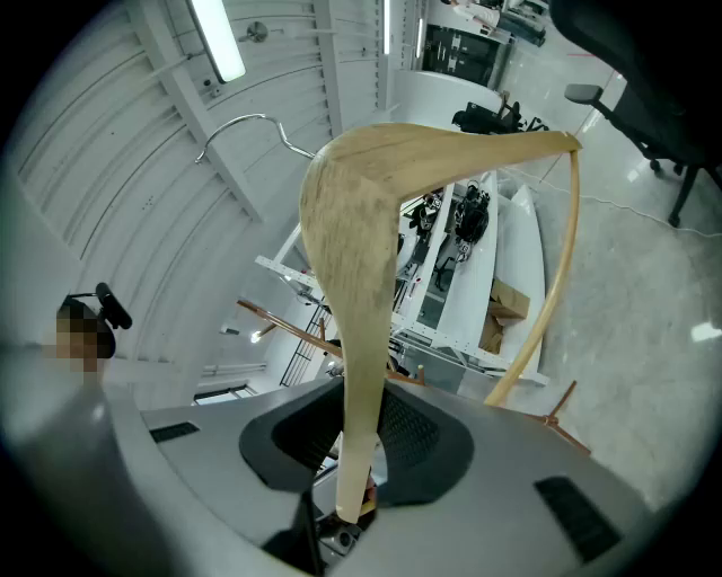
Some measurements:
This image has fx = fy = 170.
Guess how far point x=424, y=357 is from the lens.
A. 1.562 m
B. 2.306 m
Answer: B.
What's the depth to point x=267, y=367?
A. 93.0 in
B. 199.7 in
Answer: B.
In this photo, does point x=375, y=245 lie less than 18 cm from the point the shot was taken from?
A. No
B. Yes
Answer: B.
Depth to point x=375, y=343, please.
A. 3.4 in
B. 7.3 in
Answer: A.
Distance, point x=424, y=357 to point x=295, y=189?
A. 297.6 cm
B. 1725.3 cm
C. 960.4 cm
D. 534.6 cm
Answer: A.
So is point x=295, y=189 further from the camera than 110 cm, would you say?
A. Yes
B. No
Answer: A.
